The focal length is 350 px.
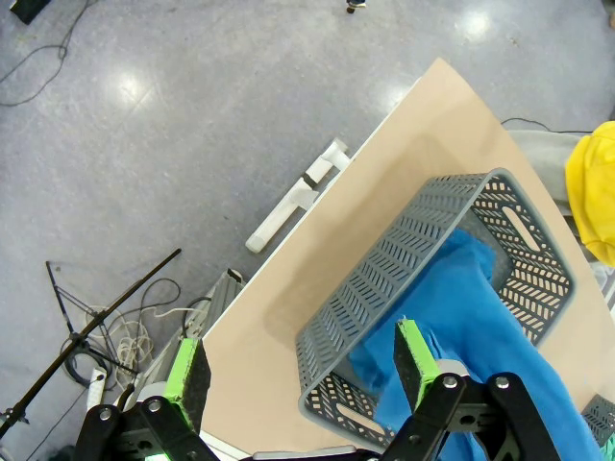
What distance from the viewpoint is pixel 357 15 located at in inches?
46.28

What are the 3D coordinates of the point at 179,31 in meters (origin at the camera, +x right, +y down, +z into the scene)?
(-0.477, -0.752, 1.082)

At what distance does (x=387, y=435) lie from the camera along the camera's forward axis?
0.36 metres

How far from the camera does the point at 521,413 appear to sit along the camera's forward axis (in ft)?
0.23

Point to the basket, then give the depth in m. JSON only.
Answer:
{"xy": [383, 260], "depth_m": 0.358}

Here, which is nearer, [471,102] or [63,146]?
[471,102]

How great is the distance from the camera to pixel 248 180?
1.23 meters

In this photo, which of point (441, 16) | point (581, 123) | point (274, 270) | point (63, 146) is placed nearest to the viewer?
point (274, 270)

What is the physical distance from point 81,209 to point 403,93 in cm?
133.2

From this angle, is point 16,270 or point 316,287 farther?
point 16,270

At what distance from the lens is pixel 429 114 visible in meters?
0.40

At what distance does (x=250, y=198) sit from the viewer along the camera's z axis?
1.24 meters

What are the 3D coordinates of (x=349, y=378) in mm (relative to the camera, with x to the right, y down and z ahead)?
(57, 197, 439)

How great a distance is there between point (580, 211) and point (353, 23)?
1.06 meters

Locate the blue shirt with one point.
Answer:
[461,316]

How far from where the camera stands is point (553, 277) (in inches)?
14.57

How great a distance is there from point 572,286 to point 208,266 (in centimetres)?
115.6

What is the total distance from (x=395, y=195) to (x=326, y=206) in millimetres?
86

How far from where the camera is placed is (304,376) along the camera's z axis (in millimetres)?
326
